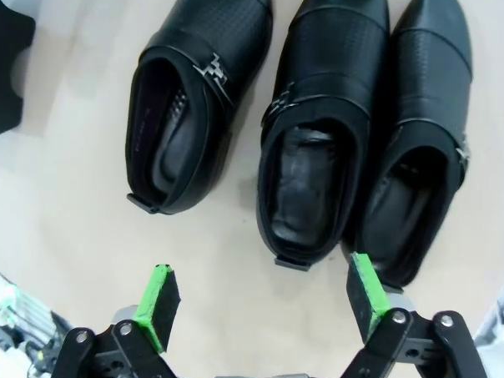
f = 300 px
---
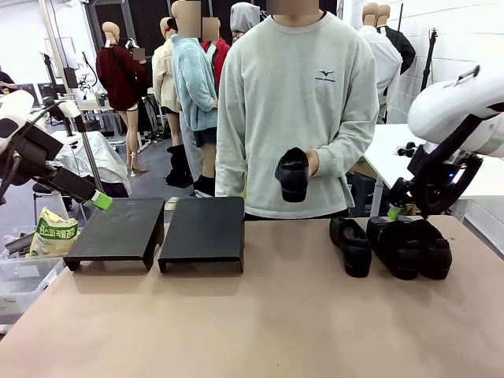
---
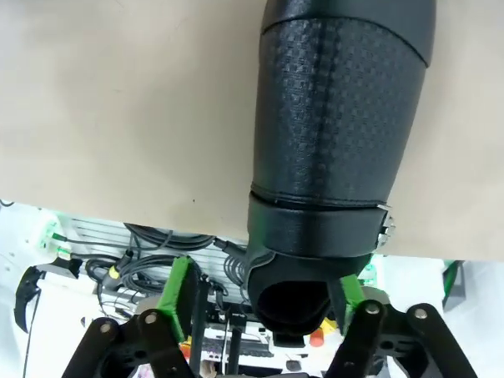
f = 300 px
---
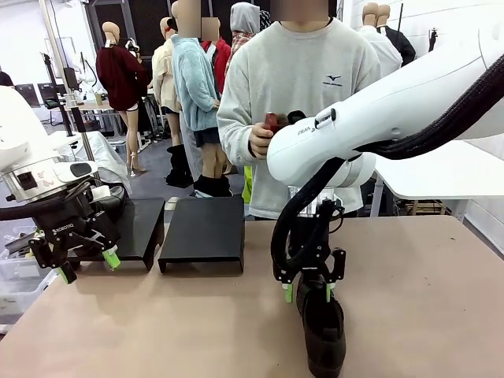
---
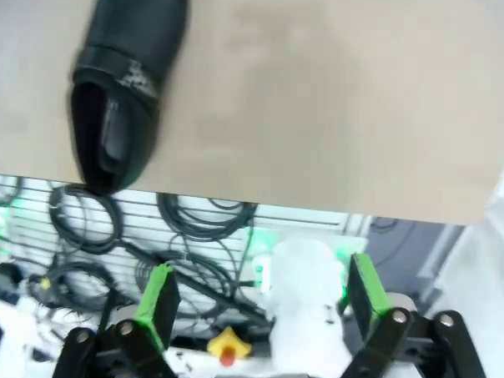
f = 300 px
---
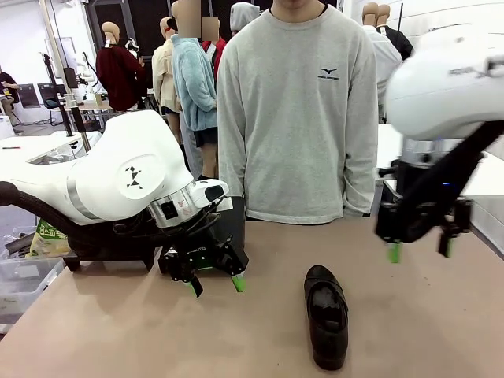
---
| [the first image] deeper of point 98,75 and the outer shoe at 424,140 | point 98,75 |
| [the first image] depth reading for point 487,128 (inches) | 9.1 |
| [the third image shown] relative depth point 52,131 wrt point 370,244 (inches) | 3.1 |
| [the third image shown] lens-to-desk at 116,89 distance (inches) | 7.1 |
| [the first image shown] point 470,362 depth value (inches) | 2.3 |
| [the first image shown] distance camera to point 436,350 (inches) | 2.9 |
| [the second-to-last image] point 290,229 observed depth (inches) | 21.9 |
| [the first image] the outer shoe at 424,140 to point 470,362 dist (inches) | 5.3 |
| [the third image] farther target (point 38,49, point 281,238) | point 38,49 |
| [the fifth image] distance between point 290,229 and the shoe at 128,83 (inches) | 16.1 |
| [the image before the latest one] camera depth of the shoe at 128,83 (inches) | 8.8 |
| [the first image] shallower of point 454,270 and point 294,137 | point 294,137 |
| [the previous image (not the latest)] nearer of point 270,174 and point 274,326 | point 270,174 |
